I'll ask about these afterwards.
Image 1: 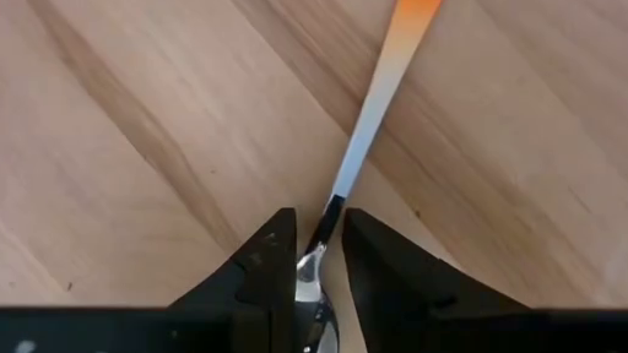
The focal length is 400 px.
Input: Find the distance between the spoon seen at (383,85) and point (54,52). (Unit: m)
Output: 0.089 m
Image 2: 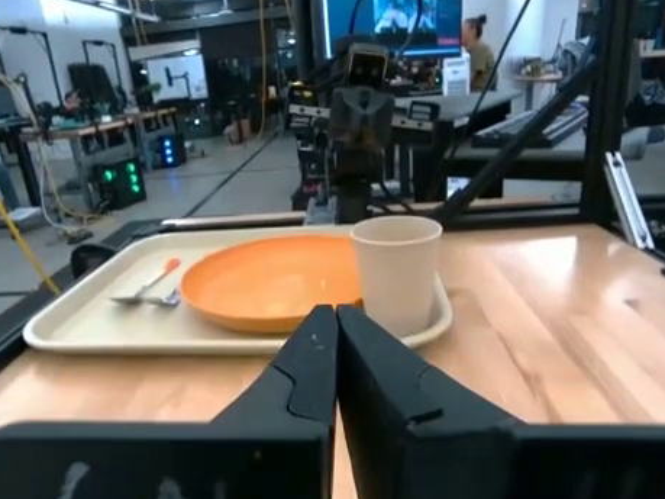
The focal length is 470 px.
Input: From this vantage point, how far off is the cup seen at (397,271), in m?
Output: 0.415 m
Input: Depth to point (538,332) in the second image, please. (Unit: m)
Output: 0.457 m
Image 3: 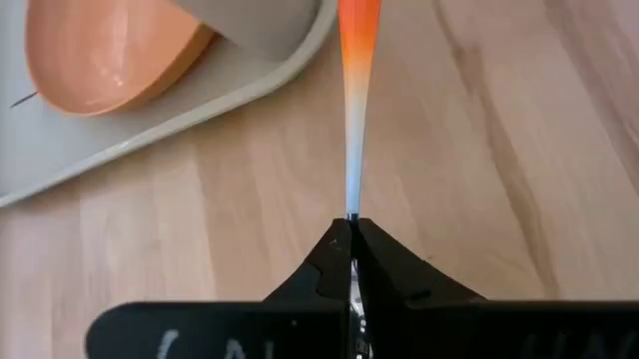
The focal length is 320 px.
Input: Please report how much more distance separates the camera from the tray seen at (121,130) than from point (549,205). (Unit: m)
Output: 0.125 m
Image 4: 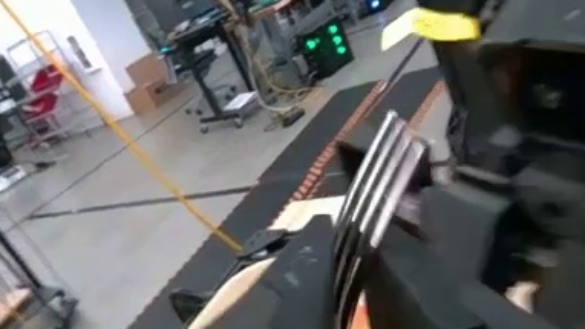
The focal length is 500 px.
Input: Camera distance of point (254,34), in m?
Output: 4.981 m
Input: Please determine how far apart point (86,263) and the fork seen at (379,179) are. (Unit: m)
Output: 3.755 m
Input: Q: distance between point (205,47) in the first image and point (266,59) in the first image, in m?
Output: 0.017 m
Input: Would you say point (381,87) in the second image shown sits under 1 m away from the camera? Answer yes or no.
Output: yes
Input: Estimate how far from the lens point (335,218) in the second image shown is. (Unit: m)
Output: 0.776 m
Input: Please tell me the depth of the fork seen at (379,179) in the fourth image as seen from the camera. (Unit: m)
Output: 0.097 m
